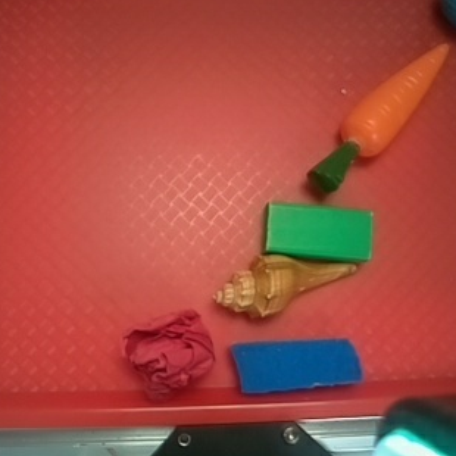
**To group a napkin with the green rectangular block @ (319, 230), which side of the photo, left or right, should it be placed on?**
right

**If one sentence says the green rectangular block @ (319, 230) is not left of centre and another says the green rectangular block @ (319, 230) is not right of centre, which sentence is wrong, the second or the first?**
the second

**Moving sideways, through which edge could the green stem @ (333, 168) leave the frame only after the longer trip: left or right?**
left

